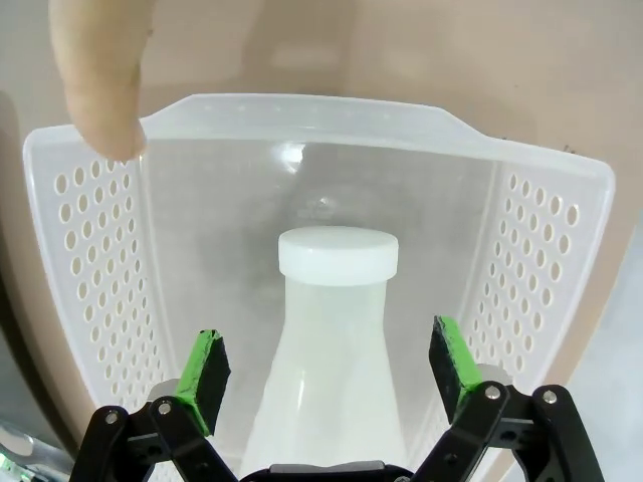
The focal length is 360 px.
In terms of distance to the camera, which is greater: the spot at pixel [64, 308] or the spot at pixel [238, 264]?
the spot at pixel [238, 264]
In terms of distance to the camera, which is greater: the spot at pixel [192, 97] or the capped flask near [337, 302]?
the capped flask near [337, 302]
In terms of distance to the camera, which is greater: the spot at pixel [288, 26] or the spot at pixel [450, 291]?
the spot at pixel [450, 291]
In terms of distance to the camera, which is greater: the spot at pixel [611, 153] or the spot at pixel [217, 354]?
the spot at pixel [611, 153]
